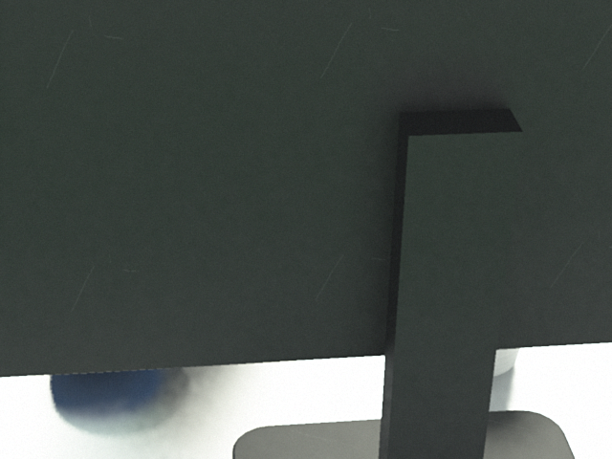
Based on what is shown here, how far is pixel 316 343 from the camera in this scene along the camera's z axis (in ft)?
2.172

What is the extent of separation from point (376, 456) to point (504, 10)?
327mm

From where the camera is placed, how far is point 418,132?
574 millimetres

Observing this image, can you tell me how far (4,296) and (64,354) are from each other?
0.047 meters

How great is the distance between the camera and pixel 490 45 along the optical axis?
0.580 metres

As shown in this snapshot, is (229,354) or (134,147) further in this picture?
(229,354)

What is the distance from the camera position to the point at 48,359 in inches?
25.50

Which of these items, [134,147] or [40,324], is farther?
[40,324]

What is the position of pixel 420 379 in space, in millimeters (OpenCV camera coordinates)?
(61, 80, 649)

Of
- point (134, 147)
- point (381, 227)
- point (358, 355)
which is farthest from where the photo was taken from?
point (358, 355)

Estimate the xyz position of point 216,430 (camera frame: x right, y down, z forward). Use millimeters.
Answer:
(-60, 134, 812)

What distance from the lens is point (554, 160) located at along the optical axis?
2.026 feet

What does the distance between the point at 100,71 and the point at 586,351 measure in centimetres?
47.4

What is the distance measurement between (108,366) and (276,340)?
0.092 m

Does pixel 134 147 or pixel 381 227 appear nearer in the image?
pixel 134 147

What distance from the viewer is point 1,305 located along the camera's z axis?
0.627 m

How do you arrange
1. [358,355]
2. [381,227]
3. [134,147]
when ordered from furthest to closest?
1. [358,355]
2. [381,227]
3. [134,147]

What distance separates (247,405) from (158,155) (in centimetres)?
29.1

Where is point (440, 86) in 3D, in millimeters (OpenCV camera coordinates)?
(65, -69, 588)

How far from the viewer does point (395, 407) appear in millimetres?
657

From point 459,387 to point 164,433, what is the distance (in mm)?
239

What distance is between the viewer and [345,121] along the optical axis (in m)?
0.593

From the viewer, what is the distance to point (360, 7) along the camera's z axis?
562 mm
